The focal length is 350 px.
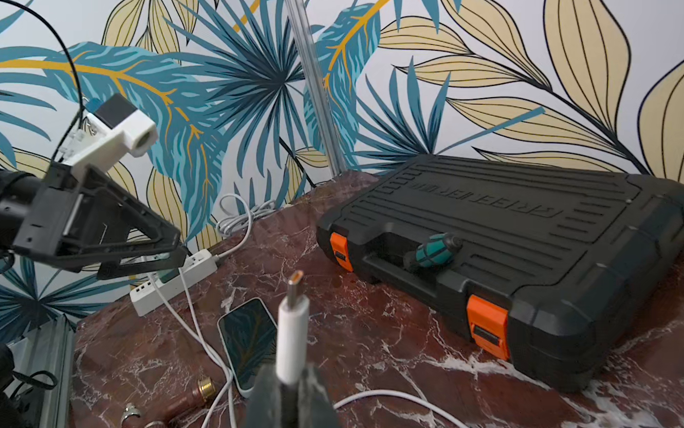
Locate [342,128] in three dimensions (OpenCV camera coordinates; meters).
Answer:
(-0.008, -0.214, 0.919)

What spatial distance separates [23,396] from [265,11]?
0.829 m

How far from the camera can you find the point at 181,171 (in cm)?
73.5

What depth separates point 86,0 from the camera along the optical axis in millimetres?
557

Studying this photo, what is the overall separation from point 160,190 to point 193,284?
0.226 meters

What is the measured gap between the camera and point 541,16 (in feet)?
1.616

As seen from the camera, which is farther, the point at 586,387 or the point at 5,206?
the point at 586,387

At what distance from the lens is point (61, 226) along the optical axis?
208mm

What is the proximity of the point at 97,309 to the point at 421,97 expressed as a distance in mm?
794

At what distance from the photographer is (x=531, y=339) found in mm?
333

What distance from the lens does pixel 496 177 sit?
1.786 ft

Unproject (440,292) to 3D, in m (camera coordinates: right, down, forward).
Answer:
(0.100, 0.076, 0.400)

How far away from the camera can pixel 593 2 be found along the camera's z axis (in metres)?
0.450

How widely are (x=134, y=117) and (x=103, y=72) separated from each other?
469 mm

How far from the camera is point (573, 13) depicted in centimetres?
46.8

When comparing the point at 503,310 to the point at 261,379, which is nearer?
the point at 261,379

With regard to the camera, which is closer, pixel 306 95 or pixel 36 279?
pixel 36 279
